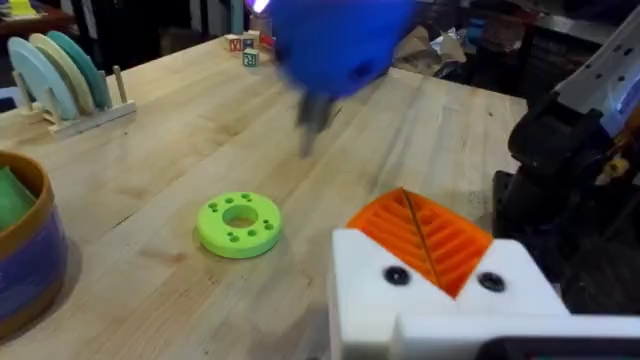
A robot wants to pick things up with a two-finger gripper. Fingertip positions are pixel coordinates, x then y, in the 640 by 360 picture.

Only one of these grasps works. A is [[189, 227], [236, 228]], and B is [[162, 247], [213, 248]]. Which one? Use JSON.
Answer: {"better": "A", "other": "finger_hits_object"}

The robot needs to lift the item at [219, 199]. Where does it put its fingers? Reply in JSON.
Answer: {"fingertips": [[235, 276], [238, 222]]}

